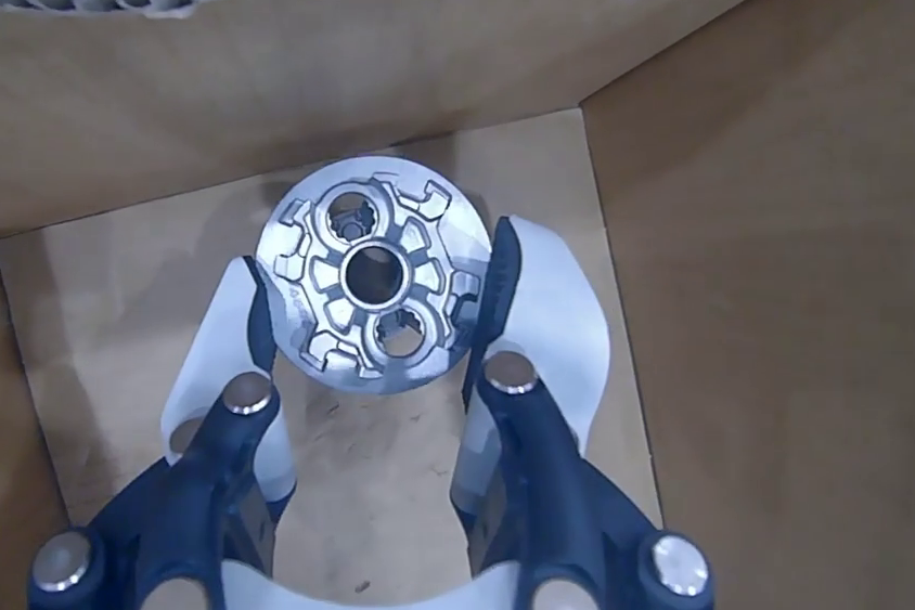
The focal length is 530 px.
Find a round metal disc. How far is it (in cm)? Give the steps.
Position in the image: (368, 286)
Edges: (343, 390), (393, 157)
Size in pixels = √((393 − 343)² + (390 − 157)²) = 238 px
Real size ≈ 5.4 cm
Depth = focal length × real size / size in pixels = 530 × 5.4 / 238 = 12.0 cm
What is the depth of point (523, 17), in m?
0.09
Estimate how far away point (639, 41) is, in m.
0.12
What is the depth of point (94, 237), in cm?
18.3
